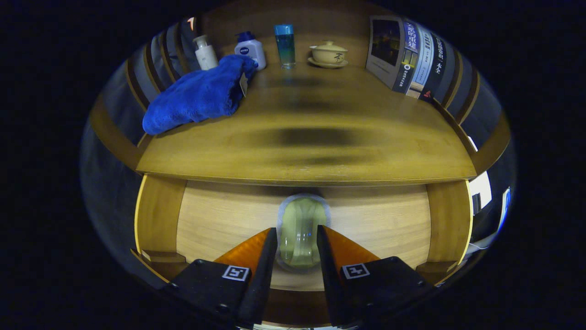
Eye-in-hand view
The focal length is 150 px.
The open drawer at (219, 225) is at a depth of two hundred five millimetres.
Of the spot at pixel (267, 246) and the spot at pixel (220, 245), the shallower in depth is the spot at pixel (267, 246).
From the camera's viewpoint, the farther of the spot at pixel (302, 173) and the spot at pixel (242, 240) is the spot at pixel (242, 240).
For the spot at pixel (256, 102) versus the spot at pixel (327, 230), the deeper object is the spot at pixel (256, 102).
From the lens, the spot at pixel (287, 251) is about one hundred fifty-nine millimetres away.
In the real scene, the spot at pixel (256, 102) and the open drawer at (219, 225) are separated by two hundred twenty-one millimetres, point to point.
